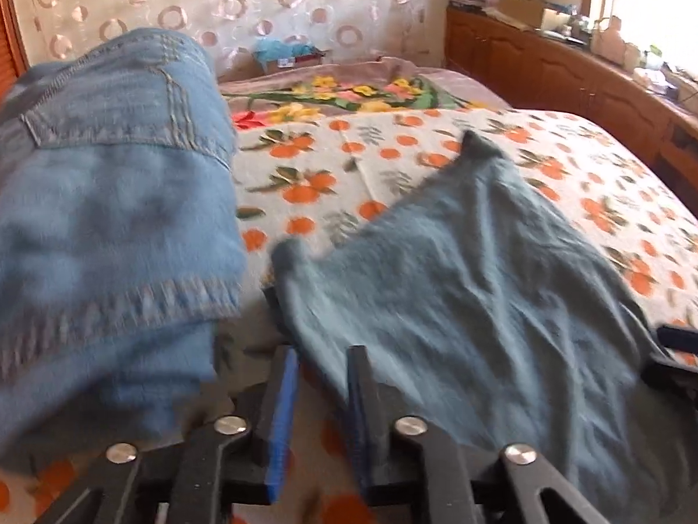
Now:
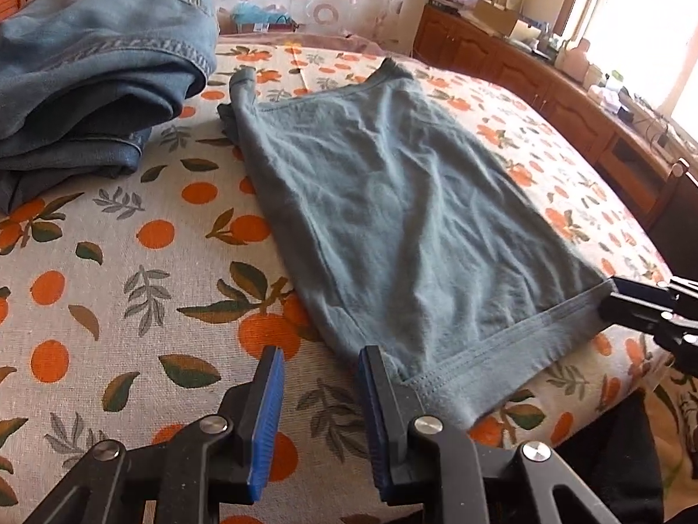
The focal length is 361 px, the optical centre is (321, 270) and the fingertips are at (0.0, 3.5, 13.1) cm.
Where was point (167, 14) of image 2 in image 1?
[140, 191]
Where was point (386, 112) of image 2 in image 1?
[490, 239]
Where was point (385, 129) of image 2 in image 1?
[497, 276]
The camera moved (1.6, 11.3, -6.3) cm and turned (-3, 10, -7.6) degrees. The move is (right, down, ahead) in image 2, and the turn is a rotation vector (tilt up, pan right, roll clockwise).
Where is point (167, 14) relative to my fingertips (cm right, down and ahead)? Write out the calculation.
In image 1: (140, 191)
Lens distortion: too large to triangulate
Depth ≈ 15.9 cm
Right of the camera ≈ -9.1 cm
Down from the camera ≈ -15.2 cm
Offset = (right, down, depth) − fingertips = (-9.1, -15.2, 15.9) − (0.0, 3.5, 13.1) = (-9.1, -18.7, 2.8) cm
If I closed now, would that point be between the fingertips? no
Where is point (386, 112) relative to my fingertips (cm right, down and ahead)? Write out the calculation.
In image 1: (490, 239)
Lens distortion: too large to triangulate
Depth ≈ 29.0 cm
Right of the camera ≈ 5.7 cm
Down from the camera ≈ -13.7 cm
Offset = (right, down, depth) − fingertips = (5.7, -13.7, 29.0) − (0.0, 3.5, 13.1) = (5.7, -17.2, 15.9) cm
If I closed now, would that point be between the fingertips? no
